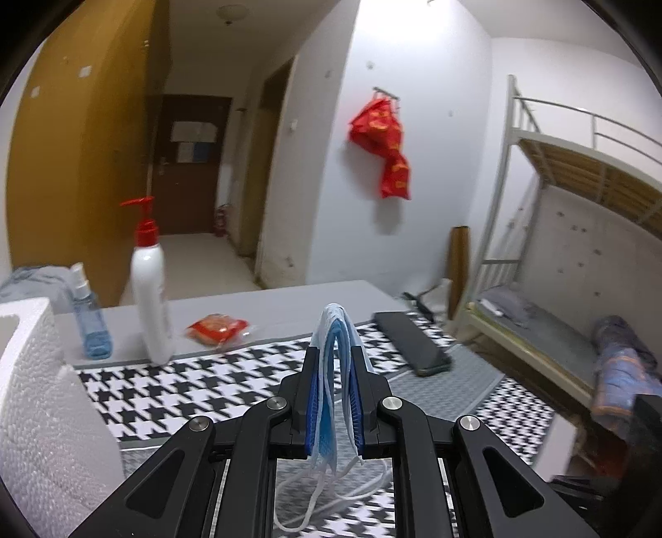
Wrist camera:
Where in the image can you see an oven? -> I don't see any oven in this image.
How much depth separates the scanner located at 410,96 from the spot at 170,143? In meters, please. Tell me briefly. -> I can't see the scanner here.
Camera-wise, the red packet located at 217,327 or the spot at 444,294, which is closer? Answer in a sentence. -> In the comparison between the red packet located at 217,327 and the spot at 444,294, the closer to the camera is the red packet located at 217,327.
Where in the image can you see the houndstooth mat? -> 186,389
Pick the nearer of the spot at 263,254 and the white pump bottle. Answer in a sentence. -> For the spot at 263,254 versus the white pump bottle, closer to the camera is the white pump bottle.
Between the spot at 475,176 and the spot at 502,186, which is nearer the lens? Answer in a sentence. -> Of the spot at 502,186 and the spot at 475,176, the shallower in depth is the spot at 502,186.
How far is the spot at 149,149 from where the picture was taken? In meters, please. Answer in a sentence. -> The spot at 149,149 appears at a camera distance of 2.3 m.
